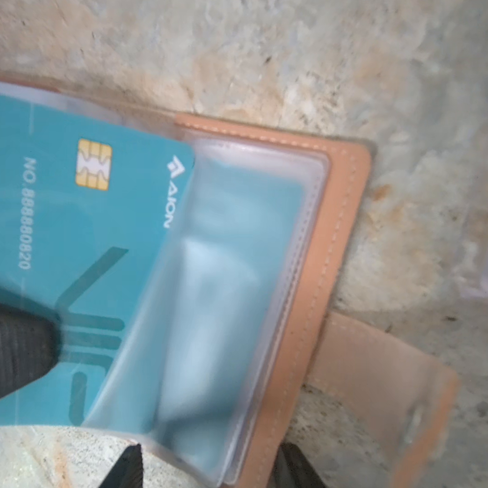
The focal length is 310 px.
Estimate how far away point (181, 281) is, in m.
0.098
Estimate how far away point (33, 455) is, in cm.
13.0
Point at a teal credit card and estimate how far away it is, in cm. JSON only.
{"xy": [79, 184], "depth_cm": 8.3}
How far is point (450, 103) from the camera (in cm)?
7.9
